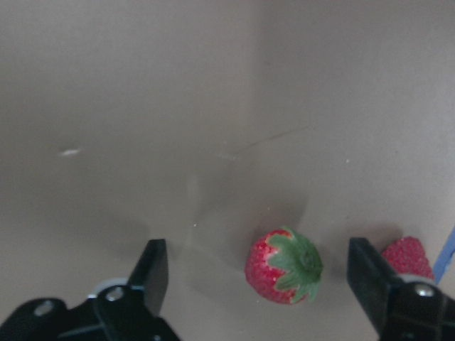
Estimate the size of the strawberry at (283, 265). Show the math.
Real size ≈ 3.0 cm
Endpoints: (249, 254), (320, 277)
Size in pixels = √((320 − 249)² + (277 − 254)²) = 75 px
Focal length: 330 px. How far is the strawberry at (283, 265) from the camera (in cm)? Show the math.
Distance from the camera = focal length × real size ÷ size in pixels = 330 × 3.0 ÷ 75 = 13.2 cm
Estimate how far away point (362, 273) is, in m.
0.127
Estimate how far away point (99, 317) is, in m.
0.093
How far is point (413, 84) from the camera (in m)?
0.132
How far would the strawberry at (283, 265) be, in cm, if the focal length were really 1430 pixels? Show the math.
Distance from the camera = focal length × real size ÷ size in pixels = 1430 × 3.0 ÷ 75 = 57.2 cm
